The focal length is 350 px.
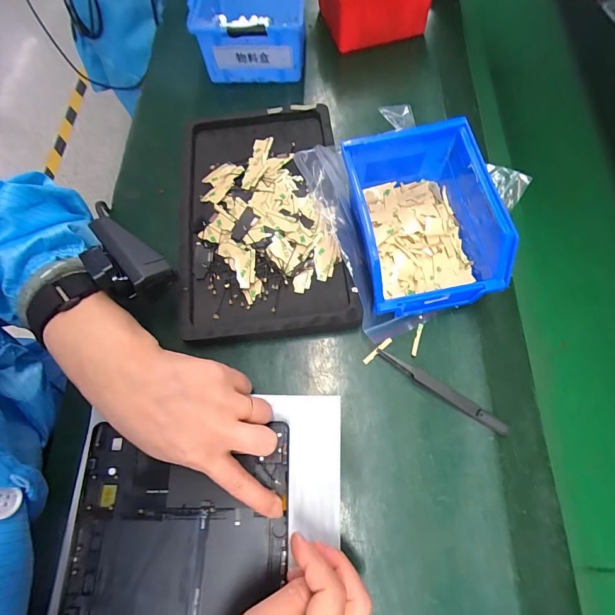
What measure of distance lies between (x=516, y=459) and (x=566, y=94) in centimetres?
75.3

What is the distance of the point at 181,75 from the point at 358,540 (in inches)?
23.81

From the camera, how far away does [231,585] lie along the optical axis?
249 millimetres

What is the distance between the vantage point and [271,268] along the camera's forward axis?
318 mm

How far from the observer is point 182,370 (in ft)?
0.79

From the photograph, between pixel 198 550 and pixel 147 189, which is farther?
pixel 147 189

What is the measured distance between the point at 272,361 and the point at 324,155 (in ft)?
0.67

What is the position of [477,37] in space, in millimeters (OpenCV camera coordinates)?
(260, -412, 540)

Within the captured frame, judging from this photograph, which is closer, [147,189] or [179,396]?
[179,396]

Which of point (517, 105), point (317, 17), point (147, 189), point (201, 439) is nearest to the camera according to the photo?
point (201, 439)

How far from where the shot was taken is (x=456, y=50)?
20.17 inches

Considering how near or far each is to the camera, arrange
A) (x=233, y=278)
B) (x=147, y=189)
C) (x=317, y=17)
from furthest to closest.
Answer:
(x=317, y=17) → (x=147, y=189) → (x=233, y=278)

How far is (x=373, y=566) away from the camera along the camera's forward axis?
252mm

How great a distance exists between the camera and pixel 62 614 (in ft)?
0.80

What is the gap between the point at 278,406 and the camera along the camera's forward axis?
0.947 ft

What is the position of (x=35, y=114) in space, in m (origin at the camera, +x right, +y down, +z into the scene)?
(-0.509, -0.360, 0.663)

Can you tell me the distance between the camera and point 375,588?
9.76 inches

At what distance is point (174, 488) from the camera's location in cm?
27.0

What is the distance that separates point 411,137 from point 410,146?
12 millimetres

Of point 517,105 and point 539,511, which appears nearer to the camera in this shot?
point 539,511

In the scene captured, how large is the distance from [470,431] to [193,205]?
0.33 meters

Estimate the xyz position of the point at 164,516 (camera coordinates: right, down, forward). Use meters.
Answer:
(-0.107, 0.156, 0.264)

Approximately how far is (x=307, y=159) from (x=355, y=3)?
23.7cm
